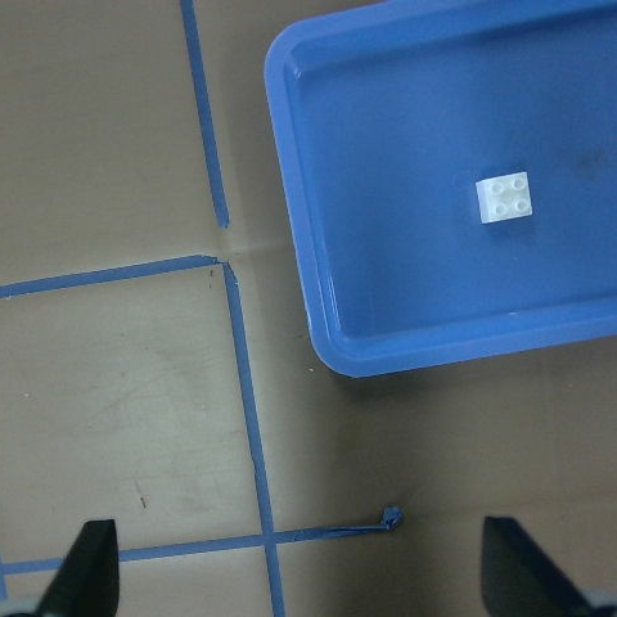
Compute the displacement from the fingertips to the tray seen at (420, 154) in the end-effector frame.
Move the gripper 11.6cm right, 14.6cm up and 32.1cm forward.
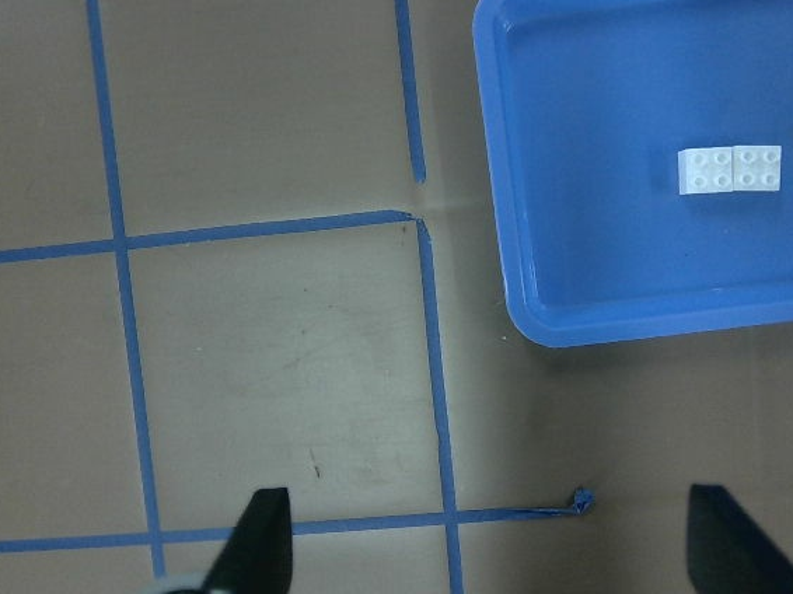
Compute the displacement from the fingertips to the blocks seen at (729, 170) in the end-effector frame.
Move the gripper 19.2cm right, 8.9cm up and 31.1cm forward.
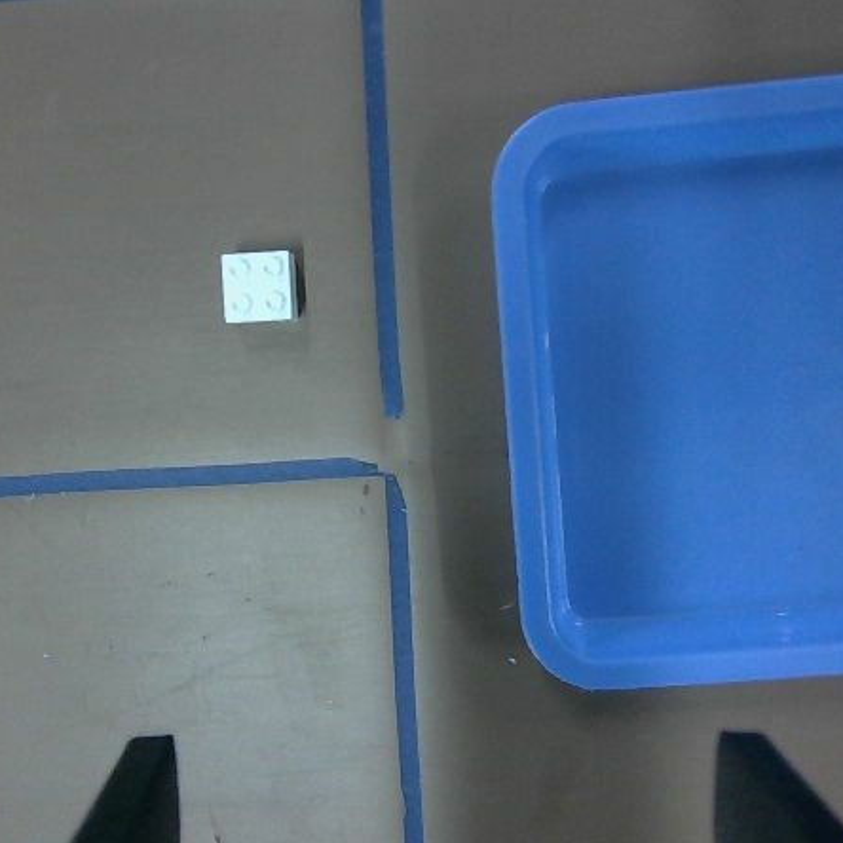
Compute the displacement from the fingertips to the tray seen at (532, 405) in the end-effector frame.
Move the gripper 5.8cm right, 4.0cm up and 26.1cm forward.
